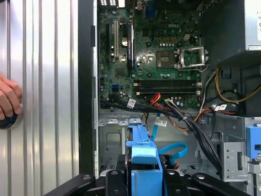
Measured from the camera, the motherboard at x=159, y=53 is 39.3 cm away.
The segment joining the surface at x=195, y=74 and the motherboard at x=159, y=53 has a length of 10.3 cm.
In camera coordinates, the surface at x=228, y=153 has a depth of 24.7 cm.
